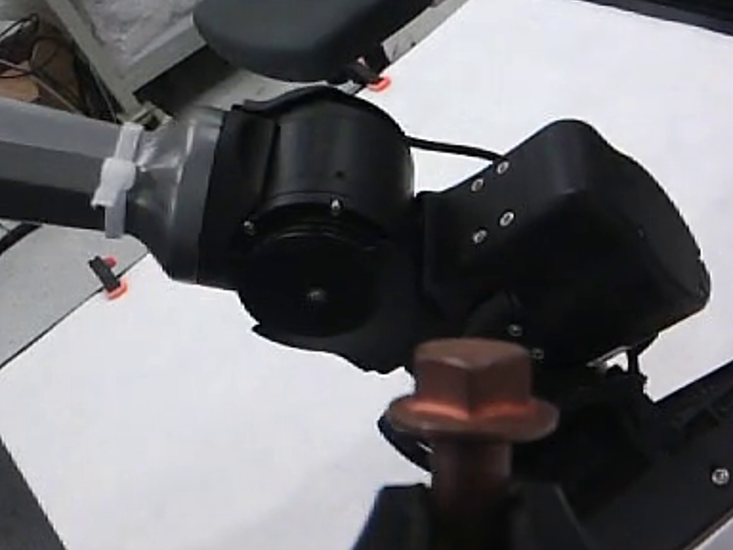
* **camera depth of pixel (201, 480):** 61 cm.
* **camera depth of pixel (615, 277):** 26 cm.
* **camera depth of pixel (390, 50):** 163 cm.
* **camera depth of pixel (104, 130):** 31 cm.
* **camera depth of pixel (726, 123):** 64 cm.
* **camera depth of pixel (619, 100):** 70 cm.
